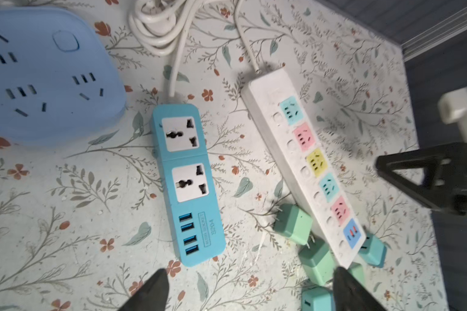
Operator: To drag the green plug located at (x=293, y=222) across to the teal power strip located at (x=180, y=150), does it go up or down in the image?
Robot: up
Operator: Is the blue square socket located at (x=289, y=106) farther than 100 mm from the gripper's fingertips by straight-line distance?
Robot: yes
Operator: Which way does the green plug have to go in the picture to reach the white power strip located at (x=271, y=99)? Up or down?
Robot: up
Operator: Would moving the gripper ahead by 500 mm leave its fingertips short of the white power strip located at (x=271, y=99)?
Robot: no
Operator: Which sideways direction should the gripper take to line up with the white power strip located at (x=271, y=99)?
Robot: right
Operator: Toward the teal power strip located at (x=180, y=150): must the white power strip located at (x=271, y=99) shift left or right in the frame?
Robot: left
Operator: From the camera's view, compared with the green plug, is the teal power strip located at (x=180, y=150) right or left?
Robot: left
